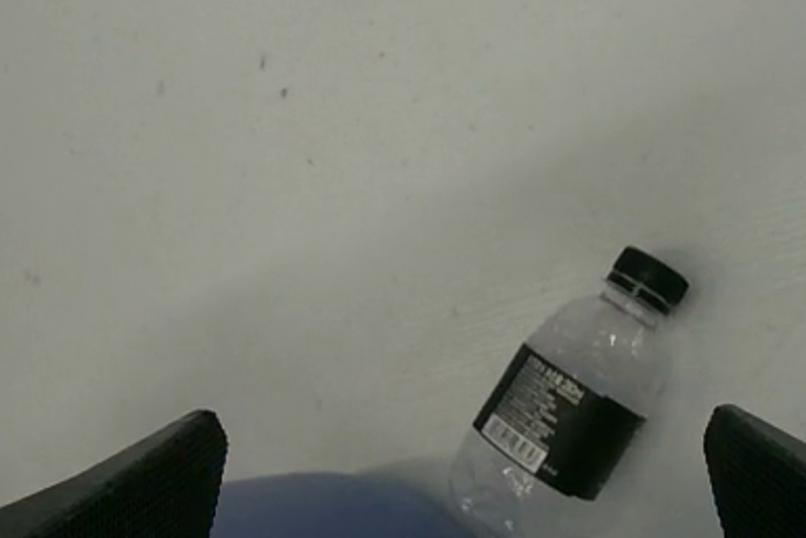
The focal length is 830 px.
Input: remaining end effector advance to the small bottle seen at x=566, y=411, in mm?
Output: 98 millimetres
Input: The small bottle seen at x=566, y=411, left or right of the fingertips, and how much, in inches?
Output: right by 1.5 inches
